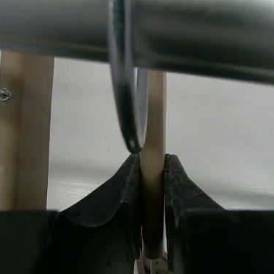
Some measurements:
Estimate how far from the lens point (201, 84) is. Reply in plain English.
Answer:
From where the picture was taken, point (201, 84) is about 50.9 cm away.
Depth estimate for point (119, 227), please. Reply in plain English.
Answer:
From the look of it, point (119, 227) is 7.3 cm from the camera.
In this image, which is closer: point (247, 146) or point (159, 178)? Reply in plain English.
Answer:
In the comparison between point (247, 146) and point (159, 178), the closer to the camera is point (159, 178).
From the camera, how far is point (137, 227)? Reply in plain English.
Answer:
Relative to the camera, point (137, 227) sits at a depth of 11.3 cm.
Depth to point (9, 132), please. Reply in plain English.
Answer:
Seen from the camera, point (9, 132) lies at a depth of 11.9 cm.
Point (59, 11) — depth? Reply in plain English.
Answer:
The picture puts point (59, 11) at a depth of 5.6 cm.
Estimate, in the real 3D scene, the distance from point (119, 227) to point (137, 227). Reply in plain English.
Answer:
From point (119, 227) to point (137, 227) it is 4.1 cm.
